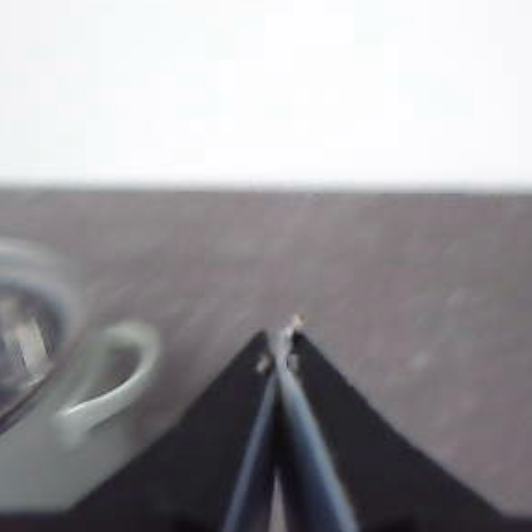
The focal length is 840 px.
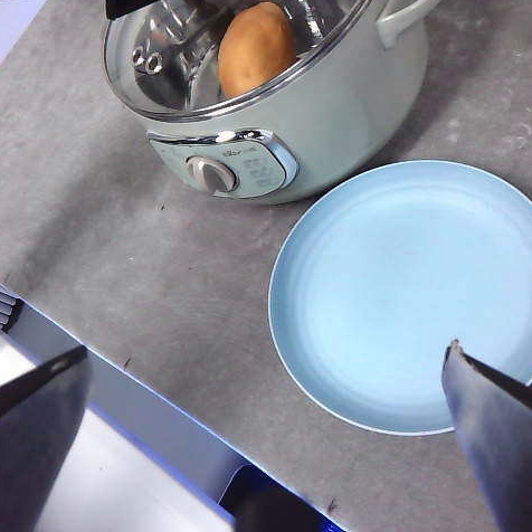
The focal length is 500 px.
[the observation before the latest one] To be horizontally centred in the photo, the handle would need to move right.
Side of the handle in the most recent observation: right.
